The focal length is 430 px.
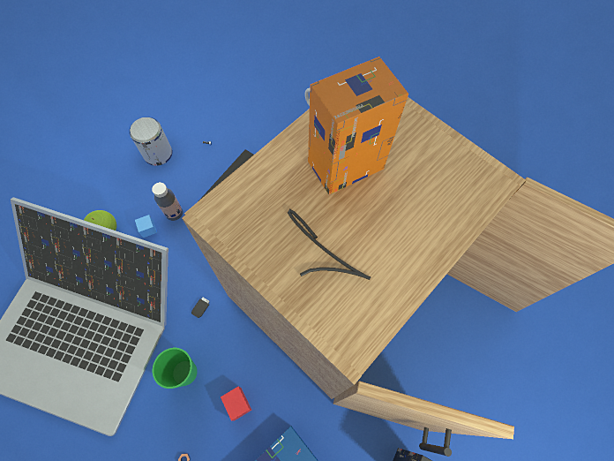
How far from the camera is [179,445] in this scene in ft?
2.837

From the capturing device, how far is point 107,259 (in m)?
0.884

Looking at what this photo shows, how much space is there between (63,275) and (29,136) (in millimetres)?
448

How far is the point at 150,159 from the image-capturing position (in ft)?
3.558

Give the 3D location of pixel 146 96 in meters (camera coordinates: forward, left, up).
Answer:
(1.203, 0.446, 0.372)

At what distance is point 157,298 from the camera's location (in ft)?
2.962

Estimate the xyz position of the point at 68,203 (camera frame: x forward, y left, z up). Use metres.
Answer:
(1.070, 0.584, 0.066)

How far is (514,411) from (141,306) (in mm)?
809

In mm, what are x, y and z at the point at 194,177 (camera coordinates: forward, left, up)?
(1104, 285, 136)

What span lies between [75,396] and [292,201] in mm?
643

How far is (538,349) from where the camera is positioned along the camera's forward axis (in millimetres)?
944

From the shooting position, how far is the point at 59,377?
2.956 ft

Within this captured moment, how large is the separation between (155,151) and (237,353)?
0.521m

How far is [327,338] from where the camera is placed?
53.9 cm

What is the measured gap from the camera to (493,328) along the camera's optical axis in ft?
3.152

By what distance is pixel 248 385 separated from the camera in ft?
2.984
